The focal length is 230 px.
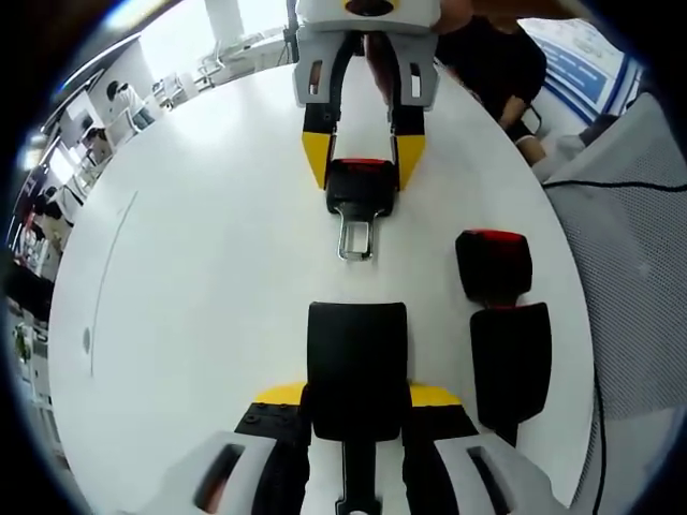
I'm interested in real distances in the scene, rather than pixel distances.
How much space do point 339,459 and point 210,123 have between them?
0.455 metres

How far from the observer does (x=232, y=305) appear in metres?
0.145

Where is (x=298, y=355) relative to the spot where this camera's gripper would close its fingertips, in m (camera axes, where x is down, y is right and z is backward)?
(-0.008, -0.037, -0.016)

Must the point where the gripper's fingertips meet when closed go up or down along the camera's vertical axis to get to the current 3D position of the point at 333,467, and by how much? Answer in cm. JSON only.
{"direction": "down", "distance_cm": 6.2}

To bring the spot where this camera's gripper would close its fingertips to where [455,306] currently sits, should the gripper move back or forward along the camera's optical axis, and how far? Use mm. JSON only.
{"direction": "forward", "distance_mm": 23}

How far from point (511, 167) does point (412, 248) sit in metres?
0.175

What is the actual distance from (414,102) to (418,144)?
0.107 ft

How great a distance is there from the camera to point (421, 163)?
18.8 centimetres

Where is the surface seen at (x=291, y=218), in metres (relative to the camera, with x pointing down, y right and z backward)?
(-0.044, -0.048, -0.169)

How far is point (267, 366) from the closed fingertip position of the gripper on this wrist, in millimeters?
59

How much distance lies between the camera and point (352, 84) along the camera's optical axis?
0.271 meters

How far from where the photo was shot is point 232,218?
0.174 metres

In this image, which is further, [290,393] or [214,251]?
[214,251]

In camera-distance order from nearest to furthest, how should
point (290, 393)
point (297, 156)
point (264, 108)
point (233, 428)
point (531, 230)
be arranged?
point (290, 393) → point (233, 428) → point (531, 230) → point (297, 156) → point (264, 108)

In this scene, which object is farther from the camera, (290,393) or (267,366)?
(267,366)

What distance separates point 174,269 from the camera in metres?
0.158

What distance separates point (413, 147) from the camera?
0.464 feet

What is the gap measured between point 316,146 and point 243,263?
0.102 metres

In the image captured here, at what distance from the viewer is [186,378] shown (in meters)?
0.124

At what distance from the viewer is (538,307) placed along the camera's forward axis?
103 mm

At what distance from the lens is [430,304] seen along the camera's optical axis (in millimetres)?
140

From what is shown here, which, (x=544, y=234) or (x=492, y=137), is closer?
(x=544, y=234)

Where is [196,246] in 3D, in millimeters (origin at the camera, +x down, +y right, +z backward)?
(-25, -138, -166)

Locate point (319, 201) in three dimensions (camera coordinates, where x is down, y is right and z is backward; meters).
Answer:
(-0.059, -0.027, -0.175)

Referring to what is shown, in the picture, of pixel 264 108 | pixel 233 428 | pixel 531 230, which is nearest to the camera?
pixel 233 428

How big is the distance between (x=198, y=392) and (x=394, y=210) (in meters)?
0.204
